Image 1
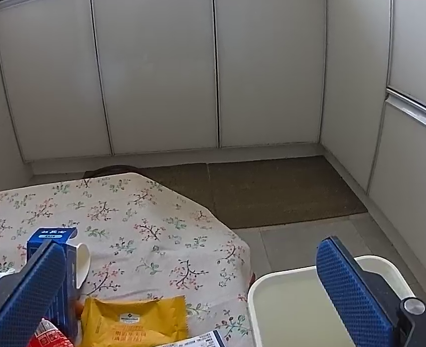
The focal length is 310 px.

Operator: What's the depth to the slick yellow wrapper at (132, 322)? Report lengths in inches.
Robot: about 12.5 inches
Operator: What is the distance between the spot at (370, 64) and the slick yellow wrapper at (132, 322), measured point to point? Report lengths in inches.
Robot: about 31.9 inches
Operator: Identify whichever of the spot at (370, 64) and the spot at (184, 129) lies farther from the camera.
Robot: the spot at (184, 129)
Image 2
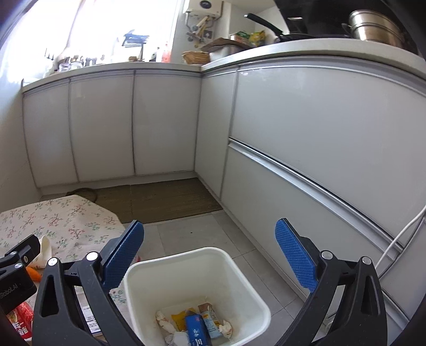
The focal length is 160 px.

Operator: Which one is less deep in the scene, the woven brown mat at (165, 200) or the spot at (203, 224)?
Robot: the spot at (203, 224)
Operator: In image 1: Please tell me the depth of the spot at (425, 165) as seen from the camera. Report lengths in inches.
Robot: about 22.0 inches
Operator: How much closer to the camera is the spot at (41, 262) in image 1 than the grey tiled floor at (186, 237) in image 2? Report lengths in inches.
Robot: 23.5 inches
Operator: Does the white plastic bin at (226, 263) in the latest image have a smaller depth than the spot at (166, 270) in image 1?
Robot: yes
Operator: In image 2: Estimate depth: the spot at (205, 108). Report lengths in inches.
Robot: about 34.3 inches
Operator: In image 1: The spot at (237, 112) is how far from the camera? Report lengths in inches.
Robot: about 42.3 inches
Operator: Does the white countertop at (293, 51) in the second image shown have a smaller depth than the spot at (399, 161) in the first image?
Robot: yes
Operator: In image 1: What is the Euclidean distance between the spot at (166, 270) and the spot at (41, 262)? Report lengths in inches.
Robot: about 13.1 inches
